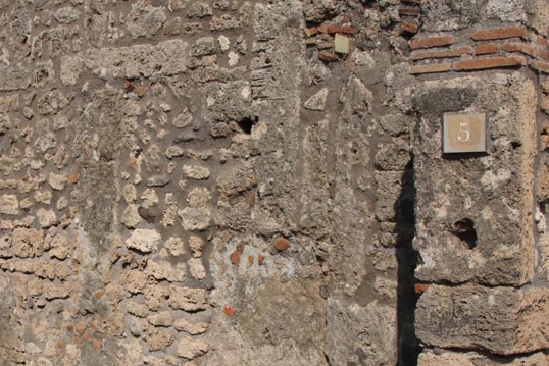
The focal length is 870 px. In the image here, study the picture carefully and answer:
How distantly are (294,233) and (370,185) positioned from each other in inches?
21.7

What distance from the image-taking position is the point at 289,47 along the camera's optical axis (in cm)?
496

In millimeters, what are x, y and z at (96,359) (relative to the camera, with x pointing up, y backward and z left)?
(-1180, -5698, 1188)

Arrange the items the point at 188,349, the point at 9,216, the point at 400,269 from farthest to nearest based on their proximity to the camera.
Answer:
the point at 9,216 > the point at 188,349 > the point at 400,269

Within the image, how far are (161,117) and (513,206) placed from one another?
2545 mm

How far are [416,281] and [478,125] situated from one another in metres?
0.71

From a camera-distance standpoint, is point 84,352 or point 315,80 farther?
point 84,352

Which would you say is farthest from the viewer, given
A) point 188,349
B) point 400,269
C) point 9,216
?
point 9,216

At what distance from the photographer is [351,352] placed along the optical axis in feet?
15.0

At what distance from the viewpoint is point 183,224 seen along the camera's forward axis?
210 inches

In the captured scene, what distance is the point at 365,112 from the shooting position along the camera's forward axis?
464 cm

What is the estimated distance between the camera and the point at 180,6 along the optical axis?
5446mm

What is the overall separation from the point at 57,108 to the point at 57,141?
23 cm

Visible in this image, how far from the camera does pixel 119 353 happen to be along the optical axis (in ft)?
18.3

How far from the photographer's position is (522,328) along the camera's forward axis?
360 centimetres

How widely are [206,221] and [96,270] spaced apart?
0.99 meters

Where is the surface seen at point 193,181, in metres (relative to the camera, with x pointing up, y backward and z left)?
(0.01, -5.31, 0.49)

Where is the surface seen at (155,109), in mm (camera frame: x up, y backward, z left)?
(464, -5507, 751)

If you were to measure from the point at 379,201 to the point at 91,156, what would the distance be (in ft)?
7.13

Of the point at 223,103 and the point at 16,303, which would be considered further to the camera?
the point at 16,303

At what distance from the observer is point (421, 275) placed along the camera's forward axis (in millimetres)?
3768

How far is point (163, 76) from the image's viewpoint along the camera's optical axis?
18.0 ft
